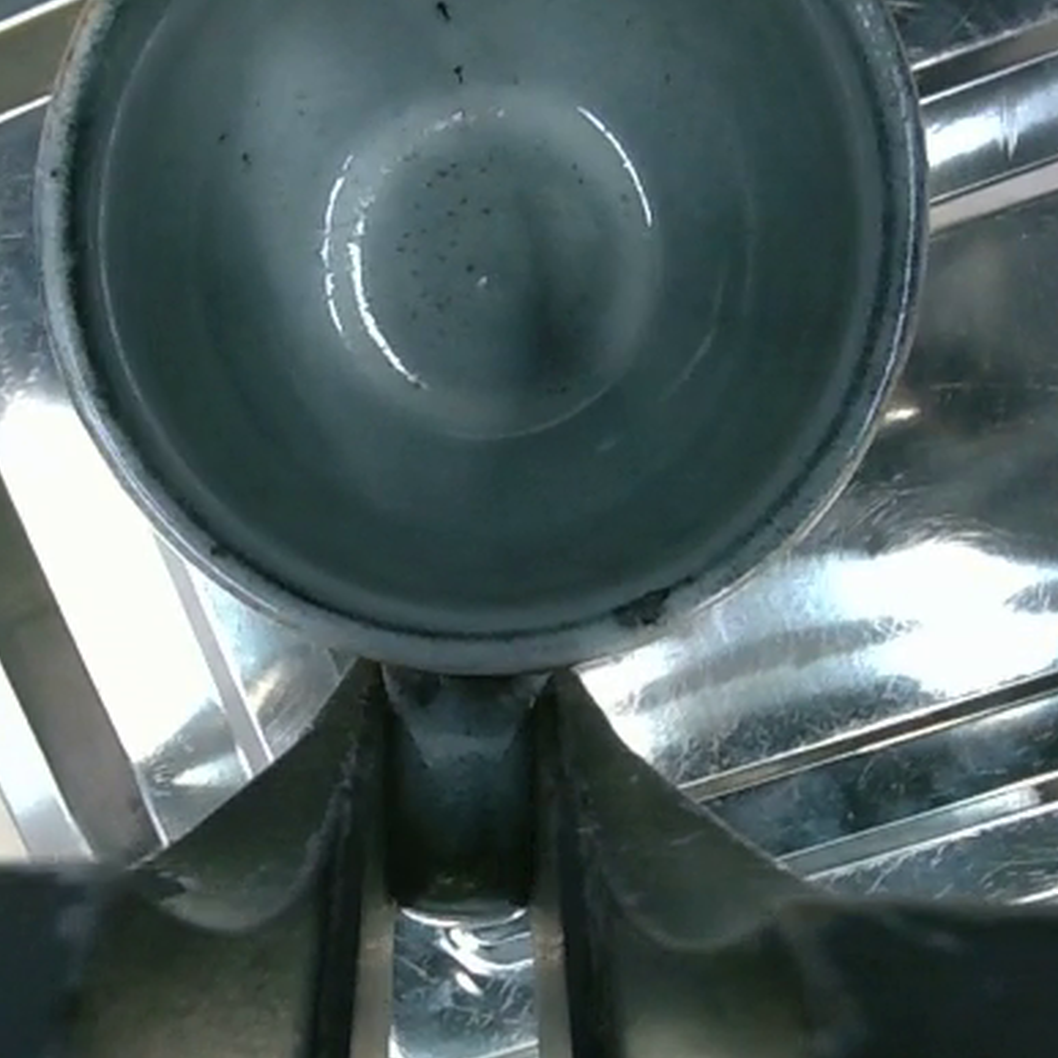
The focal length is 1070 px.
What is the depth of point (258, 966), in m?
0.061
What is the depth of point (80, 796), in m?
0.195
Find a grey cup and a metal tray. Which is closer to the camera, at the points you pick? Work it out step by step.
Grey cup: at (482, 217), depth ≈ 13.9 cm
Metal tray: at (1029, 679), depth ≈ 19.2 cm
Comparison: 13.9 < 19.2
Closer: grey cup
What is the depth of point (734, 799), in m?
0.199
